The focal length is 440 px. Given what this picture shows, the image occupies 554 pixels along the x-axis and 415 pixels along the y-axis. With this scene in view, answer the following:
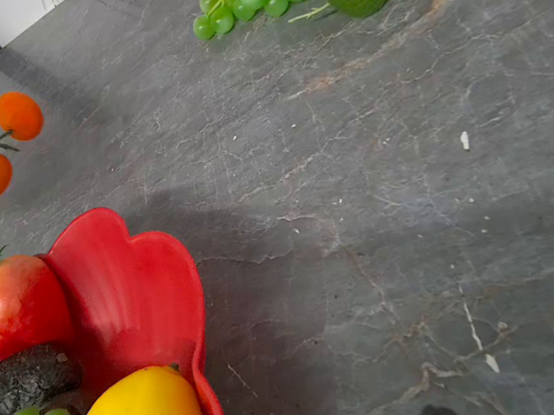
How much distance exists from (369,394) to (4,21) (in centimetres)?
89.0

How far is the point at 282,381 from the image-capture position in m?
0.22

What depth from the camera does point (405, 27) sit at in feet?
0.84

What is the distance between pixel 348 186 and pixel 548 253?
89 millimetres

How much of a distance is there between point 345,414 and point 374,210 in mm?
87

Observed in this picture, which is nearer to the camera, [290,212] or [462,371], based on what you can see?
[462,371]

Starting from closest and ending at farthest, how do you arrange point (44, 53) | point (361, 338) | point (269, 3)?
point (361, 338) → point (269, 3) → point (44, 53)

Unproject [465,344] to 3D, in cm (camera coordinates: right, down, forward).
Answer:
(7.0, 4.8, 18.5)

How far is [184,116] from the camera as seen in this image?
1.127 feet

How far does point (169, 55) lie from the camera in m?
0.39

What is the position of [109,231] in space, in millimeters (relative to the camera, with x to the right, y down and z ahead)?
(-104, 14, 260)

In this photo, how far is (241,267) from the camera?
0.26 meters

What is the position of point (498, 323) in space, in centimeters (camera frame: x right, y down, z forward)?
(8.1, 4.0, 18.2)

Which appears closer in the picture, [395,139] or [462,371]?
[462,371]

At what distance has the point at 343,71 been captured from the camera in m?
0.27

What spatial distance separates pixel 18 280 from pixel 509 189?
267 millimetres

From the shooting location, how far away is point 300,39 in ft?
0.99

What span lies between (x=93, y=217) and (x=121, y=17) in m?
0.32

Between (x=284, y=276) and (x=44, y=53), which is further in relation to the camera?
(x=44, y=53)

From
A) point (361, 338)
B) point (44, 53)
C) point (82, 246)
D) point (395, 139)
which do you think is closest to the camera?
point (361, 338)

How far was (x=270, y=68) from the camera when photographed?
30.7cm

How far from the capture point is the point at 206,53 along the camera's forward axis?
0.36 meters

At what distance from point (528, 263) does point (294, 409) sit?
113 mm
